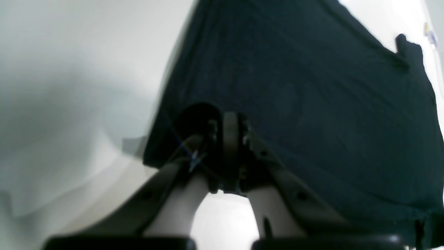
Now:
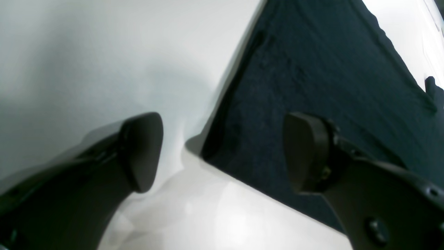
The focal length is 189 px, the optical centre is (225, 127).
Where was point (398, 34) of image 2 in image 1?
[355, 1]
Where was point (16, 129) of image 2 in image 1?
out of view
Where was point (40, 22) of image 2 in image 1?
out of view
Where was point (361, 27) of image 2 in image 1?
[310, 1]
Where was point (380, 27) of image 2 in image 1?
out of view
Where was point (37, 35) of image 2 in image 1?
out of view
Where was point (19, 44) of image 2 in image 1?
out of view
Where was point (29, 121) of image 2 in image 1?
out of view
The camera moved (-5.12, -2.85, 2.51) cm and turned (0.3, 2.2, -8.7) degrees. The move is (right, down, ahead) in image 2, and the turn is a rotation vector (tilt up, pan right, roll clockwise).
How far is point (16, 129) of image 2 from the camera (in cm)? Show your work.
Match in image 1: out of view, so can't triangulate
Depth by eye: about 9.9 cm
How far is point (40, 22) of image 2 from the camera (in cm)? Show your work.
Match in image 1: out of view, so can't triangulate
Depth by eye: about 11.0 cm
